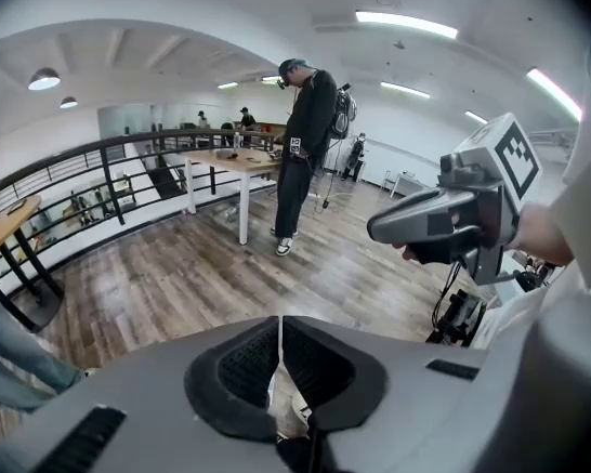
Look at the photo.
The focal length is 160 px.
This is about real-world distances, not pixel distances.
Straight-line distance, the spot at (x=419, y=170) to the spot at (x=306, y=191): 5.62 metres.
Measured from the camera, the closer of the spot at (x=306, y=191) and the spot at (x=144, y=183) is the spot at (x=306, y=191).
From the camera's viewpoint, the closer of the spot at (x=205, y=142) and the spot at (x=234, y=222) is the spot at (x=234, y=222).
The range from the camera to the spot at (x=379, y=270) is 1.69 metres.
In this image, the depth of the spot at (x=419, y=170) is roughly 4.70 metres.
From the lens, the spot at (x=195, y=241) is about 1.46 metres away.
